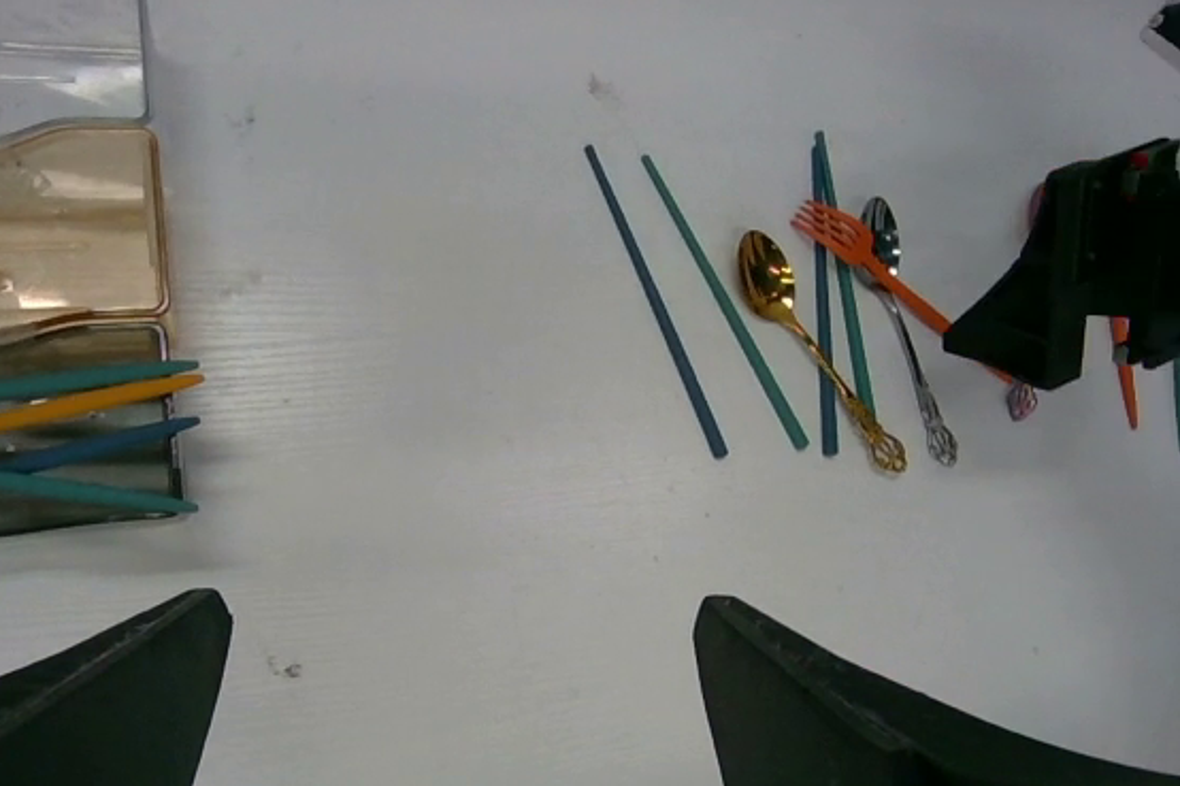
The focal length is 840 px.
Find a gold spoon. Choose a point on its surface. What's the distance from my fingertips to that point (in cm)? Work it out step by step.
Where the fingertips would meet: at (461, 610), depth ≈ 14.9 cm
Gold spoon: at (763, 267), depth ≈ 45.5 cm
Ahead = object depth - fingertip depth = 45.5 - 14.9 = 30.6 cm
Right of the fingertips ≈ 15.4 cm
Down from the fingertips ≈ -15.3 cm
Distance = √(ahead² + right² + down²) = √(30.6² + 15.4² + (-15.3)²) = 37.5 cm
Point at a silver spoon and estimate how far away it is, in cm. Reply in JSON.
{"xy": [876, 216], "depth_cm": 47.6}
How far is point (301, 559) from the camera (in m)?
0.400
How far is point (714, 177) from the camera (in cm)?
47.3
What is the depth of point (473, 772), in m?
0.411
